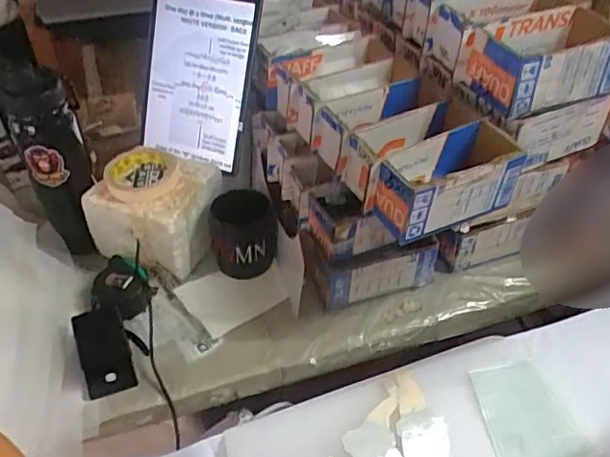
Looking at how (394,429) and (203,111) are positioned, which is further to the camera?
(203,111)

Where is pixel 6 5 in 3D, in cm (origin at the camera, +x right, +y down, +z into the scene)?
(-119.6, -89.3, 222.2)

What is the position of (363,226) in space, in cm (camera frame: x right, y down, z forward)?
(6.8, -0.2, 64.9)

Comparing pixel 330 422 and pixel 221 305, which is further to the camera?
pixel 221 305

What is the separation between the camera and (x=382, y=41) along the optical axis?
2.721ft

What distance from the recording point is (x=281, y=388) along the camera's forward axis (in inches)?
27.04

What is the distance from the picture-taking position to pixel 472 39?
25.21 inches

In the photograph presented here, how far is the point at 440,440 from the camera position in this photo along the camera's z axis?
0.46 meters

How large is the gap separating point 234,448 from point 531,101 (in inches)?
18.96

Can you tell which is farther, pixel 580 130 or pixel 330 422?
pixel 580 130

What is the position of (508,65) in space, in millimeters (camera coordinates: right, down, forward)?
(246, -197, 672)

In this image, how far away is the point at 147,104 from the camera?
2.813 ft

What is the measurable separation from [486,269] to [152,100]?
1.823ft

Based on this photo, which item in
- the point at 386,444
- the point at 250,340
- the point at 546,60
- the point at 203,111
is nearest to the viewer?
the point at 386,444

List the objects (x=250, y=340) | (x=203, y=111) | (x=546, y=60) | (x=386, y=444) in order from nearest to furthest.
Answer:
(x=386, y=444) → (x=546, y=60) → (x=250, y=340) → (x=203, y=111)

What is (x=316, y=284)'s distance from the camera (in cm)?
76.3

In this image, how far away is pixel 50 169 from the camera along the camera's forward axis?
27.85 inches

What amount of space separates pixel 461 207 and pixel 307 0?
0.48 meters

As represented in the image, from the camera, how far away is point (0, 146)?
0.93m

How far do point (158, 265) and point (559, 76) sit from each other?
540 mm

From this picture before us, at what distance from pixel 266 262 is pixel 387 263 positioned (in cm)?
16.4

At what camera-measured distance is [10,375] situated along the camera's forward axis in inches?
23.92

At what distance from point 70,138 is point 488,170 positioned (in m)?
0.53
